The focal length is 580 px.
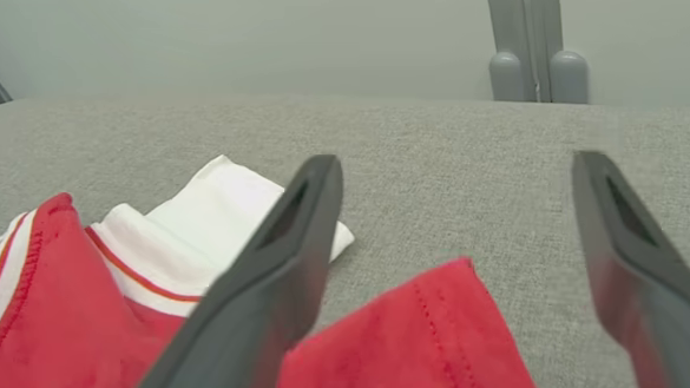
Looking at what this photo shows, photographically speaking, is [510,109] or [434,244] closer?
[434,244]

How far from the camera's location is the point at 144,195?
14.05 inches

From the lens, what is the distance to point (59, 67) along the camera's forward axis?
40.13 inches

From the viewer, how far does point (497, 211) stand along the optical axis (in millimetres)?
265

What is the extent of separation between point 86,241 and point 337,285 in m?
0.121

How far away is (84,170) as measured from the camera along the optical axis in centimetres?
40.2

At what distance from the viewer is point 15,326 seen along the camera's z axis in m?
0.281

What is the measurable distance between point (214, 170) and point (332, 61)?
1.422ft

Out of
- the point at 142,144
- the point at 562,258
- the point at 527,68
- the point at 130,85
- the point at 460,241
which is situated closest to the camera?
the point at 562,258

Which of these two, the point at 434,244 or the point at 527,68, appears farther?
the point at 527,68

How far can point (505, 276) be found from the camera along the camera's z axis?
9.27 inches

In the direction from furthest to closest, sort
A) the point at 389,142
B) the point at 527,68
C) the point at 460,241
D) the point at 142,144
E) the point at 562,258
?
the point at 527,68
the point at 142,144
the point at 389,142
the point at 460,241
the point at 562,258

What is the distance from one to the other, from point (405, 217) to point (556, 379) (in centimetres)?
10.7

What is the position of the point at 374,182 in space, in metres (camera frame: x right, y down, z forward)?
(0.016, -0.006, 0.309)

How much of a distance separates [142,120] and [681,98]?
51.1cm

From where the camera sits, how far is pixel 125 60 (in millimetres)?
932

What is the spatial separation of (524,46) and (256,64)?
14.70 inches

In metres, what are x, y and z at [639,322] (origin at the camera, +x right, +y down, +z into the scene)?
(0.039, 0.017, 0.074)

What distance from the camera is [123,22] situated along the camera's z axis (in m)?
0.871

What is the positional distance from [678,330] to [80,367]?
0.768 ft

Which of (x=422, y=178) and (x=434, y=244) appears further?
(x=422, y=178)

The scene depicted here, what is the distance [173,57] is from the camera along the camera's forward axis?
87.3 centimetres

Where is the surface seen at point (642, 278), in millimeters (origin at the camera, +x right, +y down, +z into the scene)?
(40, 12, 76)
